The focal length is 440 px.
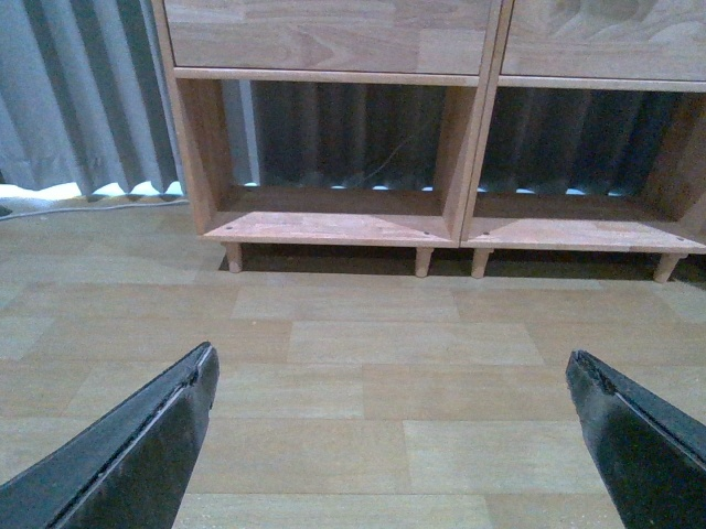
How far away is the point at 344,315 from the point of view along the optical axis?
0.990 m

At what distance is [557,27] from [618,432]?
2.911 feet

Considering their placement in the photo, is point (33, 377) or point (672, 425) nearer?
point (672, 425)

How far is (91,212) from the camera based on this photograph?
1355 mm

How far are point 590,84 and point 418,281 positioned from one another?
0.551m

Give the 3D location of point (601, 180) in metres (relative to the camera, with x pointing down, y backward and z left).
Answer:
(-0.264, -1.271, -0.725)

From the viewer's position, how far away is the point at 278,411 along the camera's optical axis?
76.7 centimetres

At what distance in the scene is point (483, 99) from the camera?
2.776 feet

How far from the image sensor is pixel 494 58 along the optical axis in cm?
80.2

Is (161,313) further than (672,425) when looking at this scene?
Yes

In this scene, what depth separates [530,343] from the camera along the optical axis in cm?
93.3

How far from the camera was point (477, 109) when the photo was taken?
86.0 centimetres

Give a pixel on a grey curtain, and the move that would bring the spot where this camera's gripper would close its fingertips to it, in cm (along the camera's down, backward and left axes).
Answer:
(77, 99), offset (-48.9, -108.8, 75.9)

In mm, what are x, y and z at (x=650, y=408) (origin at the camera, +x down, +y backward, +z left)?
(25, -79, -54)

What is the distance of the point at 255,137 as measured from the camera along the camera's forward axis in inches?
46.52

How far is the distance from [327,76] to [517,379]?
0.680 m

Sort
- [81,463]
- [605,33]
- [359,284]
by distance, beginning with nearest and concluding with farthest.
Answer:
[81,463]
[605,33]
[359,284]

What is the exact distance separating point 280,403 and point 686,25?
3.195ft
